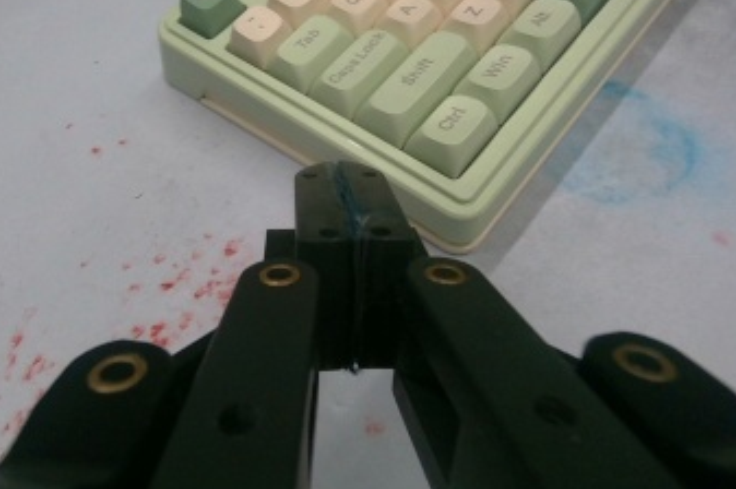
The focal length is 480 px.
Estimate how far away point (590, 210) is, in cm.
14.2
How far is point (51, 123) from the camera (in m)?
0.212
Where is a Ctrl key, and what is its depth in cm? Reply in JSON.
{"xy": [446, 142], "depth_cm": 12.9}
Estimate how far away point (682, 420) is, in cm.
5.4
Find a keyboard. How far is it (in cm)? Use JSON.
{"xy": [420, 75], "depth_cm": 14.1}
